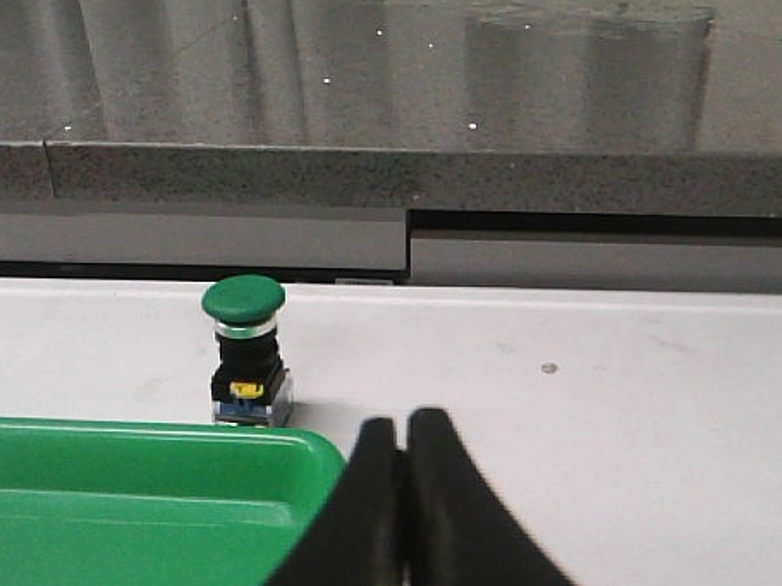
Prompt: From the wrist camera's view, which side of the green cap @ (243, 299) faces toward the gripper: right or left?
Response: right

Prompt: From the camera's view, to which side is the gripper displaced from the green cap @ (243, 299), right or left?
Response: right

Prompt: On a centred gripper, which side is a bumper pad against the green tray @ (26, 549) least needed, right or left?
Response: right

